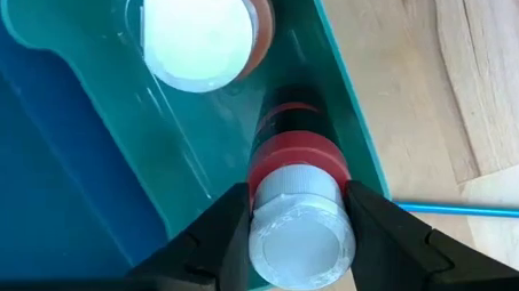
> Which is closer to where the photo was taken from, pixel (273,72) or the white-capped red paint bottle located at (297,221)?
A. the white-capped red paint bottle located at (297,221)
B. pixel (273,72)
A
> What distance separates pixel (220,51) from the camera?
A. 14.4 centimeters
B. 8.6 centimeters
B
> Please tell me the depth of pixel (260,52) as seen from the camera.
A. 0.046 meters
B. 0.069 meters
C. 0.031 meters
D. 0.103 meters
D
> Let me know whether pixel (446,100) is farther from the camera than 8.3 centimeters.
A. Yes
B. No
A
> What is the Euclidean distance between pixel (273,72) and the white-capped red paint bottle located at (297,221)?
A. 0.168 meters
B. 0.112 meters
B
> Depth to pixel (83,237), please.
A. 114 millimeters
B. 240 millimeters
B
